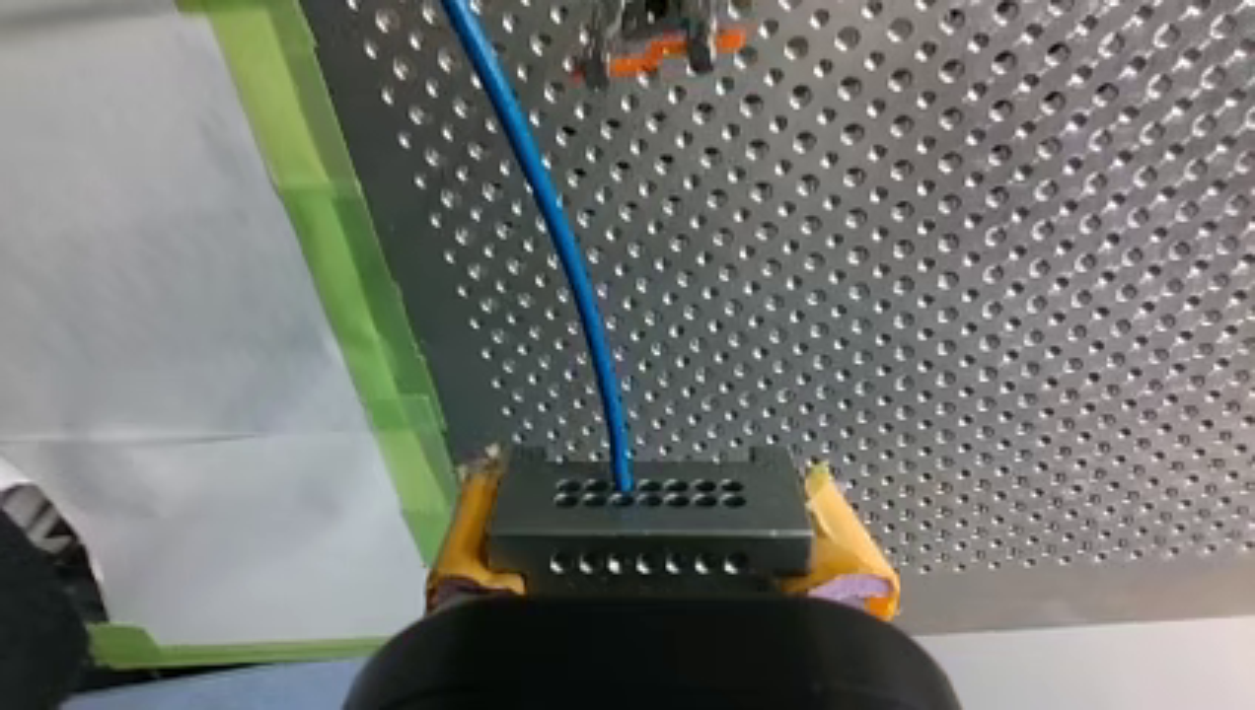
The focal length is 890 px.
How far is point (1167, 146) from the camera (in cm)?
37.3
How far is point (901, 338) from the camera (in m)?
0.442
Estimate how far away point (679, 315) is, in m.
0.442
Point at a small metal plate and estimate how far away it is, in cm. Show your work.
Pixel: (708, 531)
Edge pixels: (492, 520), (809, 520)
Size in the image = 809 - 492 = 317 px
Actual size ~ 4.1 cm
Depth = focal length * actual size / size in the image = 890 * 4.1 / 317 = 11.5 cm
